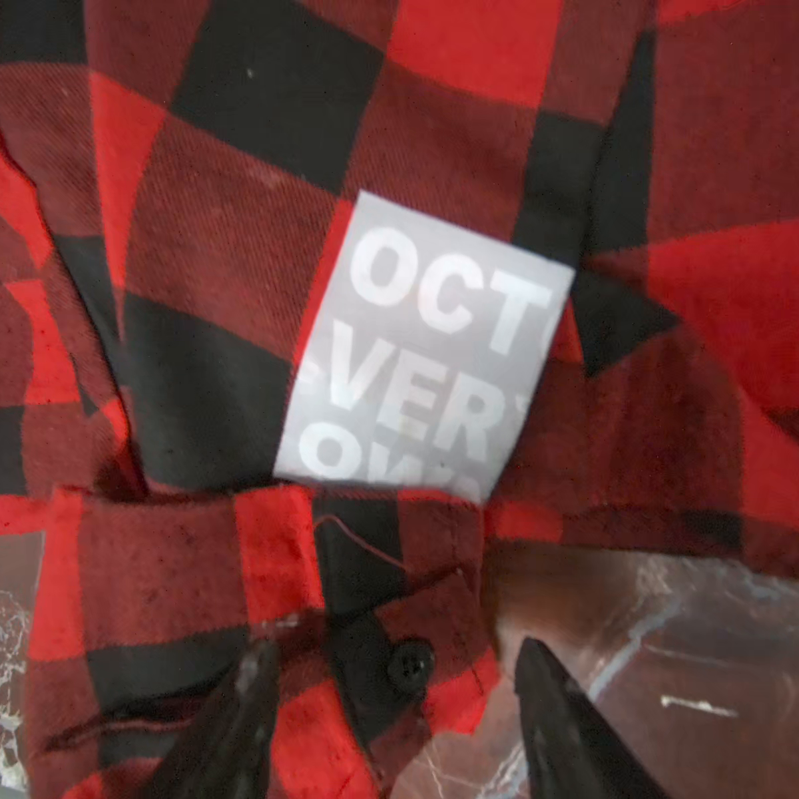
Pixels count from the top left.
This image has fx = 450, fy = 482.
Relative to my fingers, the grey label at <441, 306> is on my right.
Relative to my fingers, the cloth at <64, 184> is on my left.
In the eye-in-hand camera, the up/down gap between the gripper's aim and the grey label at <441, 306> is 6.1 cm up.
